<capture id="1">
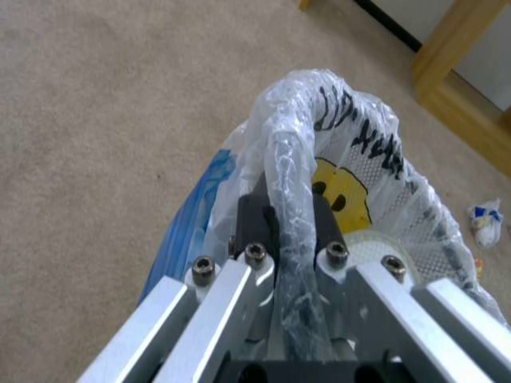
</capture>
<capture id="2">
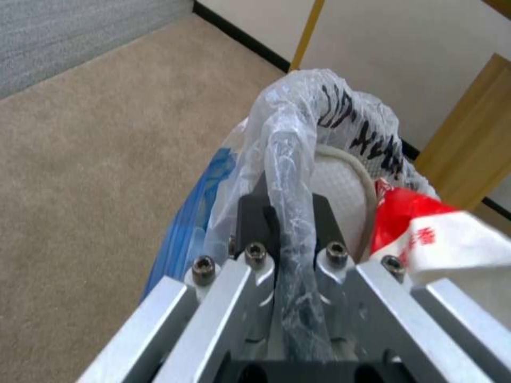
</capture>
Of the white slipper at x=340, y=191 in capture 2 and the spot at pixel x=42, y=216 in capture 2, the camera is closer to the white slipper at x=340, y=191 in capture 2.
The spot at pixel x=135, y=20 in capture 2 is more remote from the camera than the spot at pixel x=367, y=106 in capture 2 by 82.8 centimeters.
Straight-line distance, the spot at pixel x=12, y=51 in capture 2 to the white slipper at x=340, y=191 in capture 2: 86.3 centimeters.
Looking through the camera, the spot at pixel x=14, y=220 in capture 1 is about 35.5 centimeters away.
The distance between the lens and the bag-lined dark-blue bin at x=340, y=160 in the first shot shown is 19.4 centimeters.
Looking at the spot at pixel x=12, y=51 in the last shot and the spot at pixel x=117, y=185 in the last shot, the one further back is the spot at pixel x=12, y=51 in the last shot.
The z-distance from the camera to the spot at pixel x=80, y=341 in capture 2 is 36.3 centimeters.
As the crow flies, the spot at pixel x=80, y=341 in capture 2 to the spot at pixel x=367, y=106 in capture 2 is 42.9 centimeters.
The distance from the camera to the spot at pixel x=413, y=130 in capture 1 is 103.2 centimeters.
